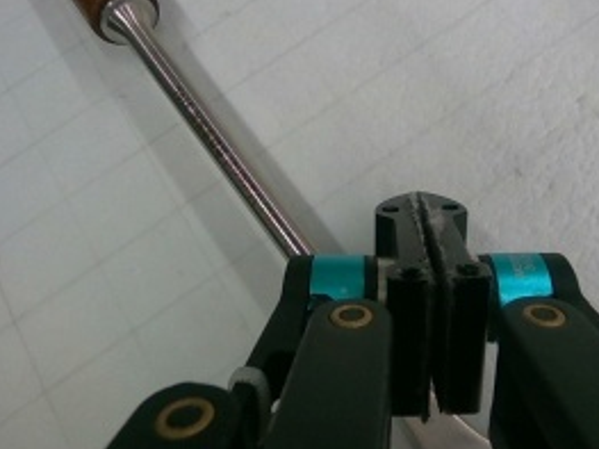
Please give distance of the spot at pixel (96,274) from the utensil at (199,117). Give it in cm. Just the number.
4.6
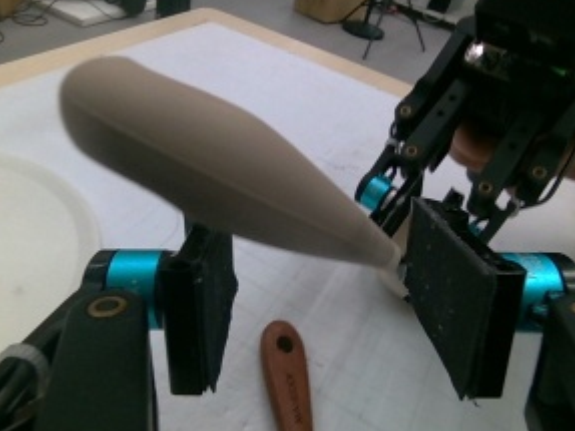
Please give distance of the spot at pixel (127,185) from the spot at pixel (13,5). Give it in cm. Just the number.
223.2
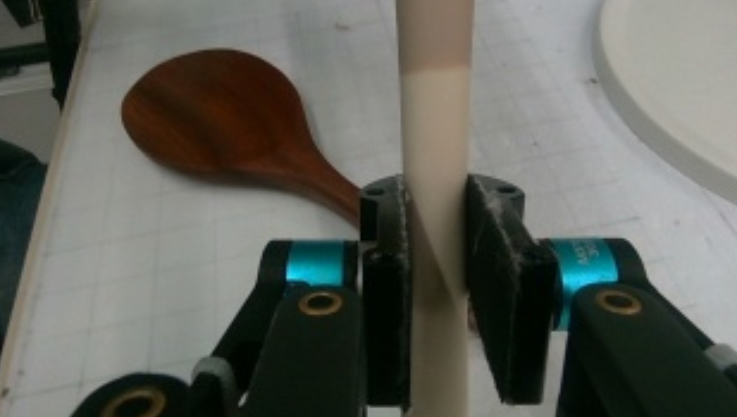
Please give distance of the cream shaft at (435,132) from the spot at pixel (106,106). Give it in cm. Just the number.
23.7
